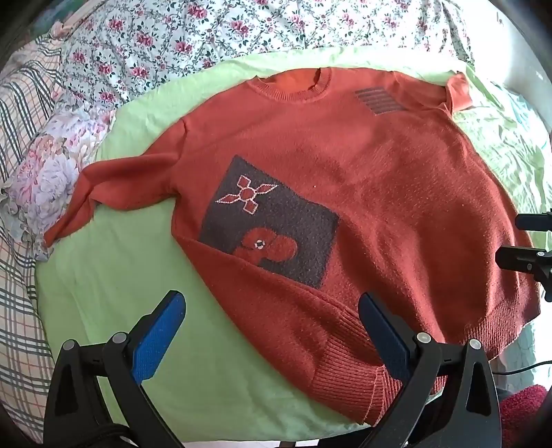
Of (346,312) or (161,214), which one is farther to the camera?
(161,214)

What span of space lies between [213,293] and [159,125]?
0.375 metres

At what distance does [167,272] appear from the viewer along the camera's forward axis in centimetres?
23.2

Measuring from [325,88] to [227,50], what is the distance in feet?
0.903

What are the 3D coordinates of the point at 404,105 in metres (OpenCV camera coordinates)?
(0.249, -0.236, 0.296)

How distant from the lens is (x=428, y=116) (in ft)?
0.849

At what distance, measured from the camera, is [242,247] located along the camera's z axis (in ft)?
0.744

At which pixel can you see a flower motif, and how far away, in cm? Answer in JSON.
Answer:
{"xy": [270, 243], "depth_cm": 22.6}

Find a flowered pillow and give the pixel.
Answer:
(51,172)

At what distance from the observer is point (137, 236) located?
257 millimetres

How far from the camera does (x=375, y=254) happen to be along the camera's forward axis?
19.6 cm

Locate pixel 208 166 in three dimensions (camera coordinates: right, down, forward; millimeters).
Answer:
(-89, -89, 280)

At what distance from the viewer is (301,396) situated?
6.12 inches

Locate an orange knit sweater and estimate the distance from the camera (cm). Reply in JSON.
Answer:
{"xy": [379, 179], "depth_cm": 24.3}

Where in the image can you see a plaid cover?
[13,304]

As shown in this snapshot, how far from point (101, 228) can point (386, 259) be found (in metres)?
0.414

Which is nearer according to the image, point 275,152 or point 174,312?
point 174,312

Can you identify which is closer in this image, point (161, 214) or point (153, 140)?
point (161, 214)

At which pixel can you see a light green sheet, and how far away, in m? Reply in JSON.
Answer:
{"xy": [114, 275], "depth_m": 0.234}

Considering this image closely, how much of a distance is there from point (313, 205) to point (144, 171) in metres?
0.282

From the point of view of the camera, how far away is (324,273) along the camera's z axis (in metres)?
0.203

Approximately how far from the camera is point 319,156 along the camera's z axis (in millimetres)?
274
